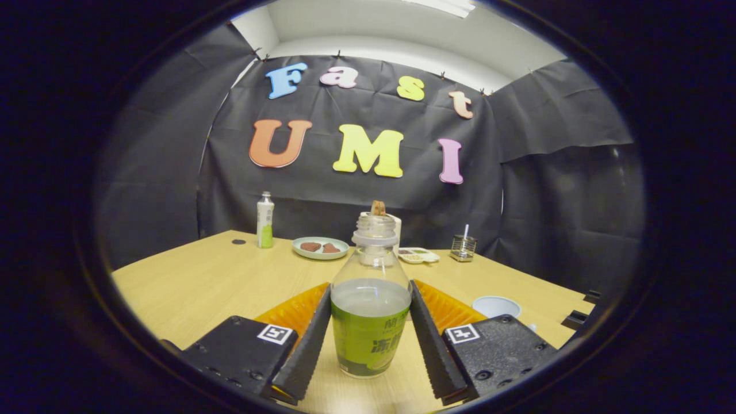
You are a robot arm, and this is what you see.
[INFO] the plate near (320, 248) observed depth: 62.9 cm
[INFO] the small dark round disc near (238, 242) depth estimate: 52.9 cm
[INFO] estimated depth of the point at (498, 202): 102.4 cm
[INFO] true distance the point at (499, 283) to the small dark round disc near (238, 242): 85.4 cm
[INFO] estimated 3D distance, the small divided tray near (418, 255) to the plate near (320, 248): 35.8 cm
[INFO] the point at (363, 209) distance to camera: 83.9 cm
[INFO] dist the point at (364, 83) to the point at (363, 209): 85.9 cm
